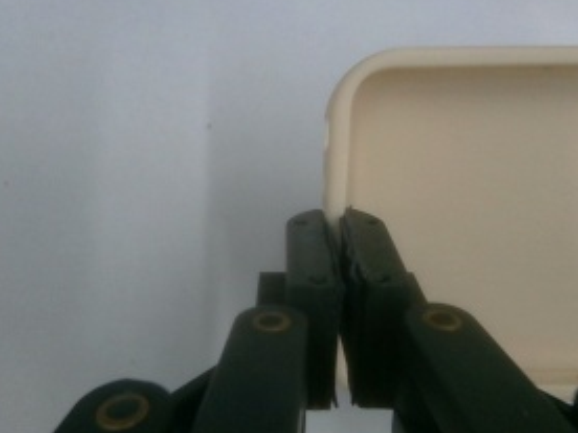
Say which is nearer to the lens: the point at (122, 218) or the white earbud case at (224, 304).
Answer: I can't see the white earbud case here.
Does this frame include the case?
Answer: yes
